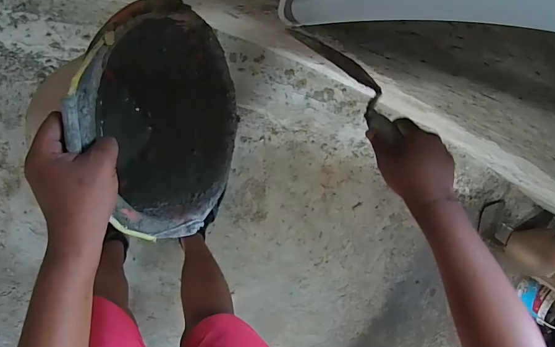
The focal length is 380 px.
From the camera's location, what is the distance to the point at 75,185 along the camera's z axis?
10.51 inches

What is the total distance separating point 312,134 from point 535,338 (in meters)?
0.99

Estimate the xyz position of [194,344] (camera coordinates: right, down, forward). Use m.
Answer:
(-0.158, 0.320, 0.659)

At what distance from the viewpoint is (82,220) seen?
0.887 ft

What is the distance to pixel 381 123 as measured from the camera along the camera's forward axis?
1.650 feet

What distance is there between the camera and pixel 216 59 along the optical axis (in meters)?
0.52

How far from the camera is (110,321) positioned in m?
0.56

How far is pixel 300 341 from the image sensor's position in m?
1.46

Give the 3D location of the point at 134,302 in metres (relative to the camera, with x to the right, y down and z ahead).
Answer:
(-0.492, 0.430, 1.187)

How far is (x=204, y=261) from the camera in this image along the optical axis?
945 mm

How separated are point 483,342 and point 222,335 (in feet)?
1.61

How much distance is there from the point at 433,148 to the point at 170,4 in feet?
1.16

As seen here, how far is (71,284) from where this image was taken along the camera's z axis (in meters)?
0.26

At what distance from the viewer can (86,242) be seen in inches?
10.79

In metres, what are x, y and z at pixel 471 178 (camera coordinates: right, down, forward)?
(0.849, -0.009, 1.521)
